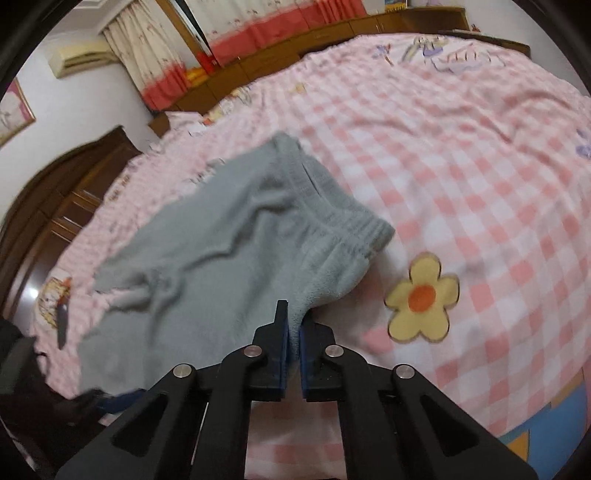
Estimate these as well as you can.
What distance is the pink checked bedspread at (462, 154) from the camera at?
Roughly 160 mm
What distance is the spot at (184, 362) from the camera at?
Roughly 173 mm
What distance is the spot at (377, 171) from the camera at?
Roughly 193 mm
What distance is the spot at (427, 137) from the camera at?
Roughly 204 mm
